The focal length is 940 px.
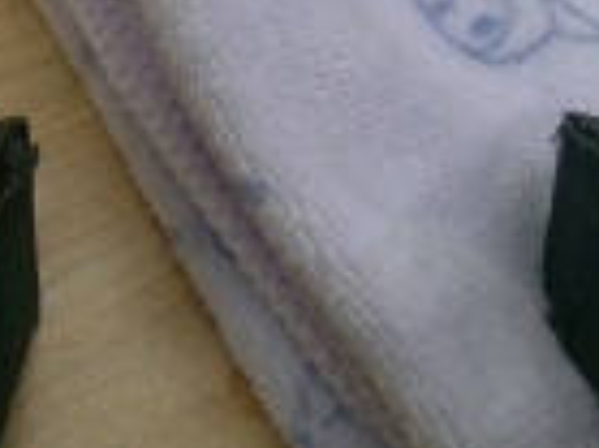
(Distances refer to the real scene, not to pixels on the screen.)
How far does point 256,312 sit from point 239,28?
30 millimetres

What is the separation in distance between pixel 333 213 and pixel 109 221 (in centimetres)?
3.5

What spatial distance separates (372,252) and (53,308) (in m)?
0.040

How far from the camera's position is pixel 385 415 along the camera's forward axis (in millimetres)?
92

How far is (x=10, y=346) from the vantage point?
84 millimetres

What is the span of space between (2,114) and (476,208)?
0.062 m

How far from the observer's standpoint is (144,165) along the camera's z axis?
110 mm

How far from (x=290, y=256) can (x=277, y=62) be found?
2.0 cm

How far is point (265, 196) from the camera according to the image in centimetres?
9.0

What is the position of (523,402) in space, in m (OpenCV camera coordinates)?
(0.018, 0.015, 0.083)

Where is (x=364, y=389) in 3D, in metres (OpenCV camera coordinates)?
(0.006, 0.016, 0.093)

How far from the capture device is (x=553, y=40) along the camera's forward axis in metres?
0.111

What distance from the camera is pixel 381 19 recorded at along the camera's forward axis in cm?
10.5

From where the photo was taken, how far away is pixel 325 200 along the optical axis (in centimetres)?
9.1

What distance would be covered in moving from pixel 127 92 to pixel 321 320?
0.111 feet

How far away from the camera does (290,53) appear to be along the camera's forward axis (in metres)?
0.095

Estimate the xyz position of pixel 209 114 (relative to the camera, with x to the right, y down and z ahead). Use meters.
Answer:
(-0.009, -0.011, 0.091)

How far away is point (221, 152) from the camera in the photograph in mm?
91
